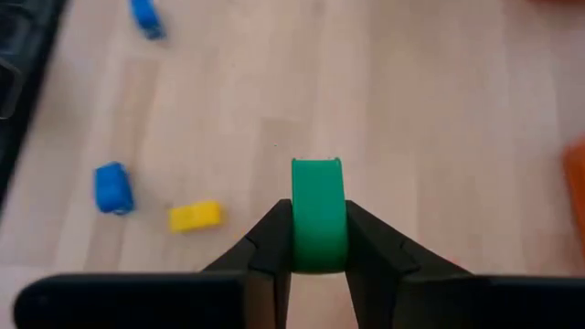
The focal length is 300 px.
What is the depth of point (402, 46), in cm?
28.4
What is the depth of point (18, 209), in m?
0.23
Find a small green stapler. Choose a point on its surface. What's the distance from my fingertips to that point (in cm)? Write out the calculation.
Where the fingertips would meet: at (319, 214), depth: about 10.9 cm
Small green stapler: at (319, 212), depth: about 9.2 cm
Forward = object depth - fingertip depth = 9.2 - 10.9 = -1.7 cm
Right of the fingertips: about -0.2 cm
Down from the fingertips: about -0.4 cm
Total distance = sqrt(forward^2 + right^2 + down^2) = sqrt((-1.7)^2 + (-0.2)^2 + (-0.4)^2) = 1.8 cm
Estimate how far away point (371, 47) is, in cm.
28.1
